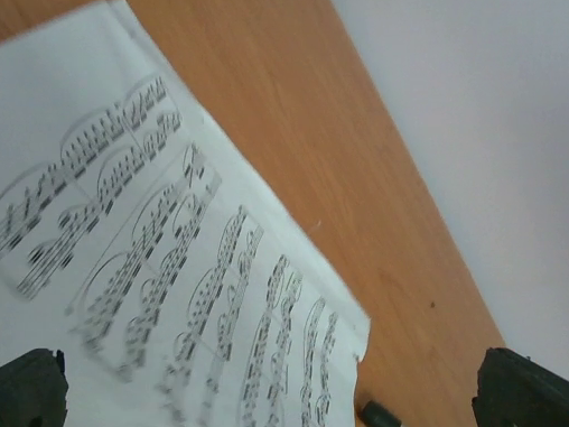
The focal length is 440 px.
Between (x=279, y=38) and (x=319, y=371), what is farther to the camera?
(x=279, y=38)

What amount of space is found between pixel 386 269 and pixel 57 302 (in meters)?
0.312

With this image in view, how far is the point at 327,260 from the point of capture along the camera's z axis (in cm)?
34.9

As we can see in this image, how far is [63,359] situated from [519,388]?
16.6 cm

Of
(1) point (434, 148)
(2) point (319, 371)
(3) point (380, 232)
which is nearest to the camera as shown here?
(2) point (319, 371)

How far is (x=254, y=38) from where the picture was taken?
0.360 metres

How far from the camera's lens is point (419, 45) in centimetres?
50.4

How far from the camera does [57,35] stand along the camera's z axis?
0.699 feet

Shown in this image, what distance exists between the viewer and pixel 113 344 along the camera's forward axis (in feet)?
0.634

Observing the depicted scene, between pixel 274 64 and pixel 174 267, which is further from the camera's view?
pixel 274 64

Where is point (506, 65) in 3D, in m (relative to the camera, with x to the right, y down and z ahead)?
(0.238, -0.159, 0.479)

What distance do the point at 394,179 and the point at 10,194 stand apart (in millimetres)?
404

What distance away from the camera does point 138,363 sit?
200 mm

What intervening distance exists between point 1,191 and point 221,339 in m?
0.133

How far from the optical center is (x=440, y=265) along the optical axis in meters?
0.535

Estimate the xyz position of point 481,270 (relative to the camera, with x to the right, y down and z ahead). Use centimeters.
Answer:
(26.9, 7.8, 61.2)

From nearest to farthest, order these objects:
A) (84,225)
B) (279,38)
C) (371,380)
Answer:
(84,225) < (371,380) < (279,38)

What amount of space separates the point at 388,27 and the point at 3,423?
529 millimetres

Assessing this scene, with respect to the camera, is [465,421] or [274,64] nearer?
[274,64]

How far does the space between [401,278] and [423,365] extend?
8.5 cm

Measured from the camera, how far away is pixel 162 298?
0.221m

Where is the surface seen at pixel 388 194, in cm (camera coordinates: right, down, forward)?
(11.1, -2.0, 47.5)

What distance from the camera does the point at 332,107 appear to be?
43.2 centimetres
